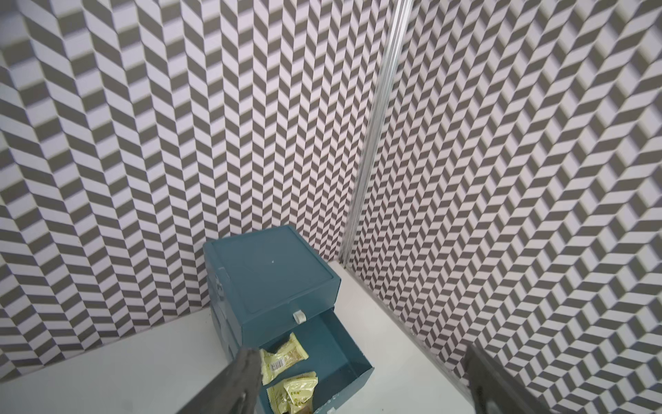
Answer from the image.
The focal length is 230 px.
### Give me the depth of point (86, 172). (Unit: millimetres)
347 mm.

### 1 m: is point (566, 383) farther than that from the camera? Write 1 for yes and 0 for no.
0

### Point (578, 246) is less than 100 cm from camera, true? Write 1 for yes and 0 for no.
1

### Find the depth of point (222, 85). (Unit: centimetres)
40.3 cm.

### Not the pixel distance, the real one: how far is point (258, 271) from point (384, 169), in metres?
0.452 m.

